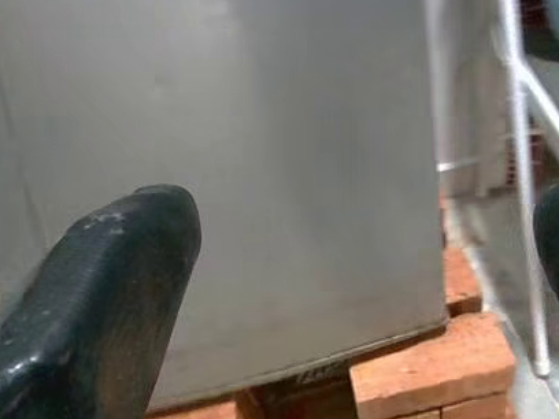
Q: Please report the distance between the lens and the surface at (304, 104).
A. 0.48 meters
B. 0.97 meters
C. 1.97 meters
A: A
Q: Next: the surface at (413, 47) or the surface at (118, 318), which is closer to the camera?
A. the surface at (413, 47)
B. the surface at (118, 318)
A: B
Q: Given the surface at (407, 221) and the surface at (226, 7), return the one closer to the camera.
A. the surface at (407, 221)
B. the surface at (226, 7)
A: B
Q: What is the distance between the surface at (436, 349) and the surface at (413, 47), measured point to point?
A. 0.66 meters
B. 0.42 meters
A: B
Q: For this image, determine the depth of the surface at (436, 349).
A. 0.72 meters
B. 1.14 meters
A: A
